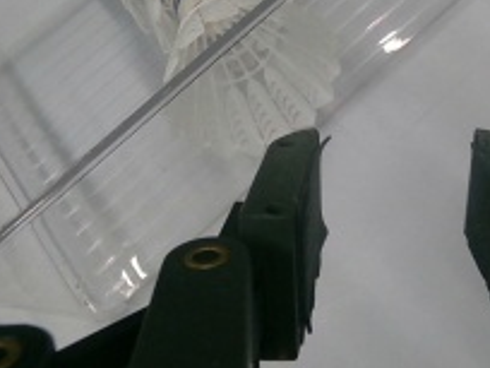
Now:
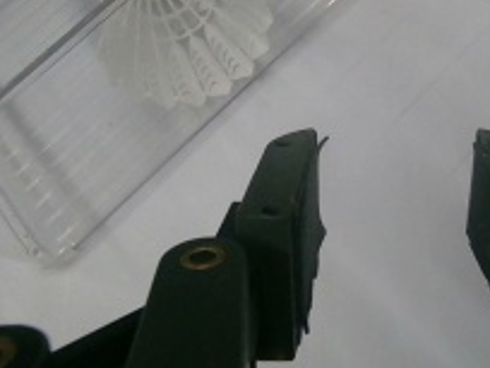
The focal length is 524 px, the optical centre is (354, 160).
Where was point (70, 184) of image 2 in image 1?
[123, 230]
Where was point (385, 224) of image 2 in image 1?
[458, 296]
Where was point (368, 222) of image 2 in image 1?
[440, 292]
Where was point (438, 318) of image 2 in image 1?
out of view
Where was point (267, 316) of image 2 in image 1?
on the gripper
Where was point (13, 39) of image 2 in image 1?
[61, 70]
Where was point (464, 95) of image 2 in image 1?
out of view
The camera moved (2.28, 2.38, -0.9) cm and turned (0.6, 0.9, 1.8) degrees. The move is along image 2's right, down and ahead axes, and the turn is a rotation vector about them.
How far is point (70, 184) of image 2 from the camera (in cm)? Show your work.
In image 1: (123, 230)
Lens distortion: small
Without the rotation = (123, 230) rotated by (-0.6, -0.9, -1.8) degrees = (115, 244)
Disparity in y = 244 - 184 = 60 px
Pixels from centre = 244 - 160 = 84 px
Depth = (focal length * move down - pixels from centre * move ahead) / disparity = (524 * 2.38 - 84 * (-0.9)) / 60 = (1247.12 - (-75.6)) / 60 = 1322.72 / 60 = 22.0 cm
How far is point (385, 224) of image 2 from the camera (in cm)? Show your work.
In image 1: (458, 296)
Lens distortion: small
Without the rotation = (458, 296) rotated by (-0.6, -0.9, -1.8) degrees = (454, 298)
Disparity in y = 298 - 224 = 74 px
Pixels from centre = 298 - 160 = 138 px
Depth = (focal length * move down - pixels from centre * move ahead) / disparity = (524 * 2.38 - 138 * (-0.9)) / 74 = (1247.12 - (-124.2)) / 74 = 1371.32 / 74 = 18.5 cm
